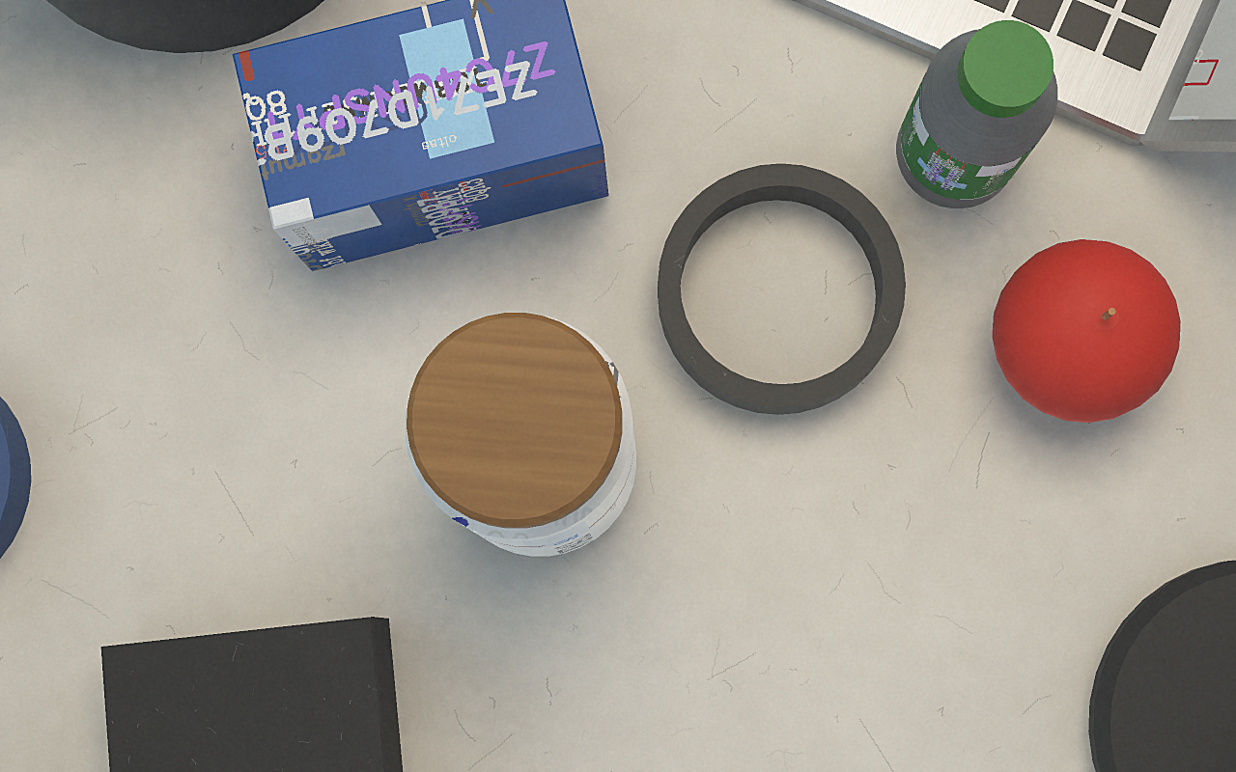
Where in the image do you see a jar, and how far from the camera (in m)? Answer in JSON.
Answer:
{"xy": [522, 433], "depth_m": 0.585}

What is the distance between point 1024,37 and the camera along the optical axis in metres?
0.632

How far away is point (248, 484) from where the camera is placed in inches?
28.69

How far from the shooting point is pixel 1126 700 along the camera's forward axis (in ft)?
2.274

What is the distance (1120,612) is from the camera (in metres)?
0.715

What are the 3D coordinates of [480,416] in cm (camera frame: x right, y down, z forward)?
(-4.3, 0.9, 58.6)

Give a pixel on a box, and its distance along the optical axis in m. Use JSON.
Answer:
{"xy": [421, 126], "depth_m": 0.667}

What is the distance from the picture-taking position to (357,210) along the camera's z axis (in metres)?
0.668

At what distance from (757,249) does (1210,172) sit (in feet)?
0.587

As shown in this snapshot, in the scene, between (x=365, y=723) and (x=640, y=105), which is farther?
(x=640, y=105)

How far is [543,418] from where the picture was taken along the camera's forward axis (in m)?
0.586

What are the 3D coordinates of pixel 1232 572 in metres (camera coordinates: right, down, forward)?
(0.227, 0.069, 0.699)

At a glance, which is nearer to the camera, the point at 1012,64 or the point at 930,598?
the point at 1012,64

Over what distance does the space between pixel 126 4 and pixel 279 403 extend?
0.160m

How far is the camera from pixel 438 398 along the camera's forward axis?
58.7cm

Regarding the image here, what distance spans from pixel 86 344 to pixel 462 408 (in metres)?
0.220

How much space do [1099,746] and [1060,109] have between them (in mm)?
243

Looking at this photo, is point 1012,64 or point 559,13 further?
point 559,13

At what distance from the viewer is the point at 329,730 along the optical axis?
2.206 ft
